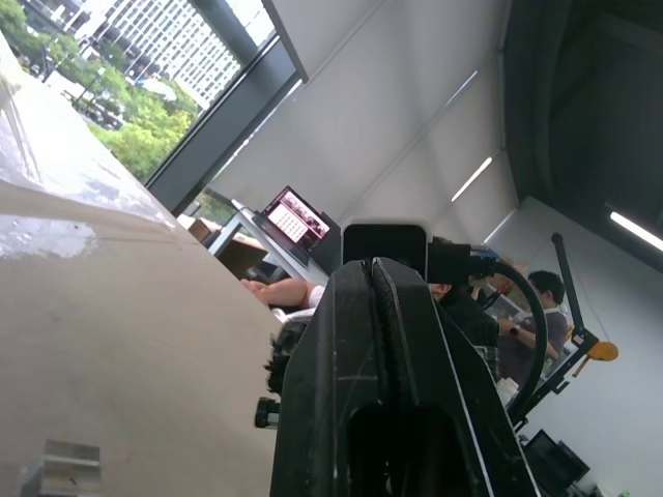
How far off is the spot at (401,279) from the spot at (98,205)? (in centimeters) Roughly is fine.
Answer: 55 cm
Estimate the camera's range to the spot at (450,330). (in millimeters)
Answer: 69 mm
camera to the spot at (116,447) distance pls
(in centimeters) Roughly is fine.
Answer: 25 cm
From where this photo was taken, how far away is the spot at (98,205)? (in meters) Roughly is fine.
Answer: 0.52 m
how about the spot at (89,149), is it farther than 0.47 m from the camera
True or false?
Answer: true
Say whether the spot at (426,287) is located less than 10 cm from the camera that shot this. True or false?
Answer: true
